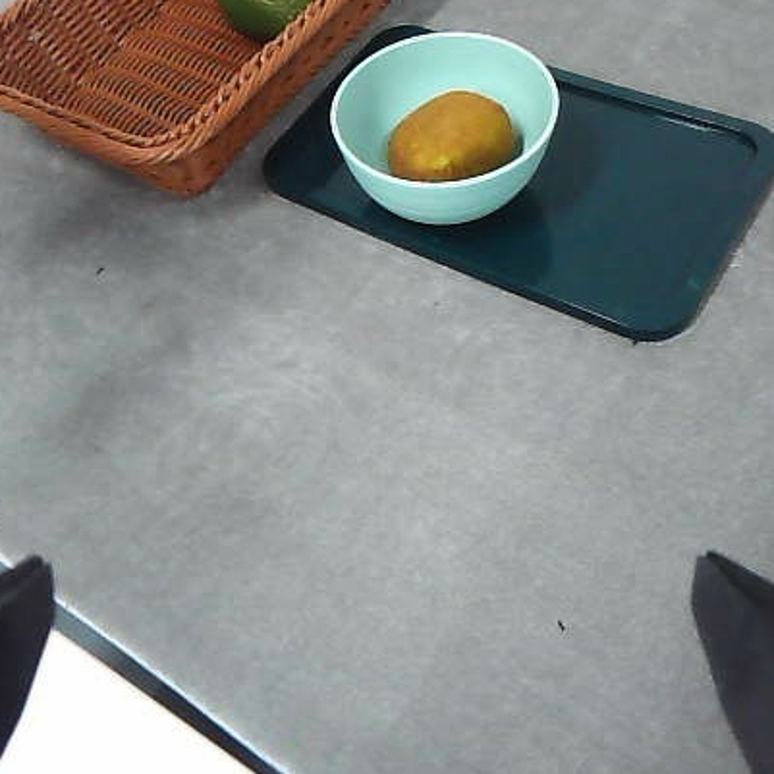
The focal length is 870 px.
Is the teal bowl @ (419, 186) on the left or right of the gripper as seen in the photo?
right
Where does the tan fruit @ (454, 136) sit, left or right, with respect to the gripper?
right
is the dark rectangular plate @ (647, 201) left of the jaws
No
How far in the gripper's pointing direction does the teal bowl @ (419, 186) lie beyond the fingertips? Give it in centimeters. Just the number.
34.1
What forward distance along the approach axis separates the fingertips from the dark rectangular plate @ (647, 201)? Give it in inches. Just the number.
14.8
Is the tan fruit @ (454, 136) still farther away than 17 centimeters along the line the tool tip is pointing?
Yes
